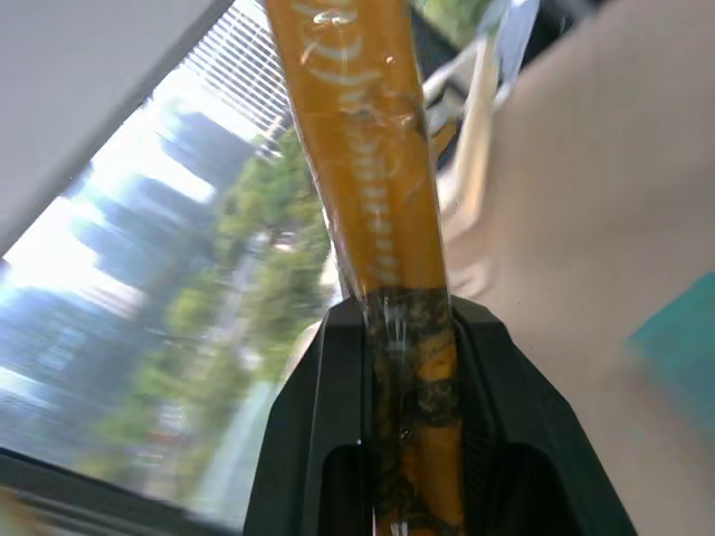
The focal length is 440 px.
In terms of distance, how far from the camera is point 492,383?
2.52 inches

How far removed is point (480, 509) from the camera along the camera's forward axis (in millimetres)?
64

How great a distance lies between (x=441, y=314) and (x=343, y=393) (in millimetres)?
20

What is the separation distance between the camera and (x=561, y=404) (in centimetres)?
6.3

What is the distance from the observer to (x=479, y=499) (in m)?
0.06

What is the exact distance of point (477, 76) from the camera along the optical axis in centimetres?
49.0

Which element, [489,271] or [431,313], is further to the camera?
[489,271]

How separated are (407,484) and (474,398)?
2.2cm

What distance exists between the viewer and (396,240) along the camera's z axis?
6.7cm

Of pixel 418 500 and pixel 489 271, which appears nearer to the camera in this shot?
pixel 418 500

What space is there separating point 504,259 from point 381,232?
36.3 centimetres

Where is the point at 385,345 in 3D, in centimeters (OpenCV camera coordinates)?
(0.4, 1.2, 7.1)

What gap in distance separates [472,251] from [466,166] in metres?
0.10

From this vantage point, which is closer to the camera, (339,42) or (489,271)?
(339,42)

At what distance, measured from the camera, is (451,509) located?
0.237 ft

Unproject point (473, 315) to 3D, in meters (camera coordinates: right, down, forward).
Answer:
(0.020, 0.008, 0.078)

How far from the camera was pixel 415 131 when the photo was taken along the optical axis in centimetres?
6.6

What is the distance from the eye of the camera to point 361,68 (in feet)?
0.21

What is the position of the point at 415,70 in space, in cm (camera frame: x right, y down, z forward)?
(0.9, -3.0, 6.7)
